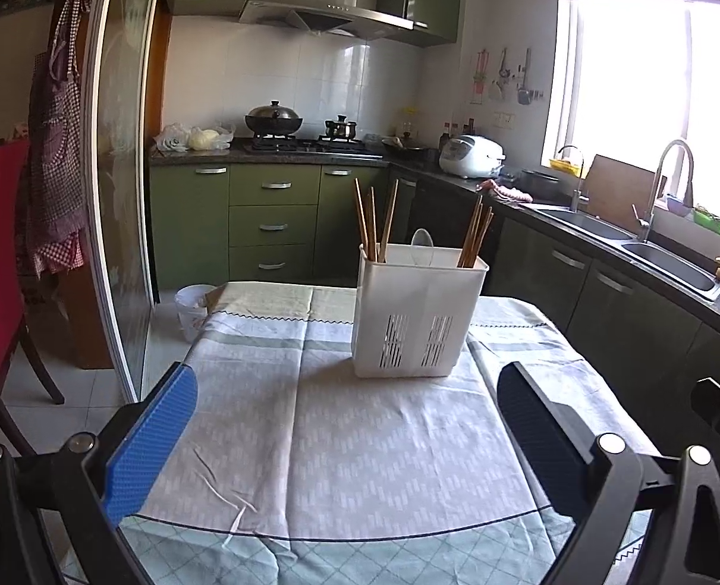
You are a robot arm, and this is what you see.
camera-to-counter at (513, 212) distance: 46.8 in
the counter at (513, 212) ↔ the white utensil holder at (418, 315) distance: 38.0 in
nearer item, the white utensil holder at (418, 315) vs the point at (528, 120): the white utensil holder at (418, 315)
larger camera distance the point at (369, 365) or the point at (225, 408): the point at (369, 365)
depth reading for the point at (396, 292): 15.3 in
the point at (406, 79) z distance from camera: 88.6 in
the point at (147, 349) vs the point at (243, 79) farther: the point at (243, 79)
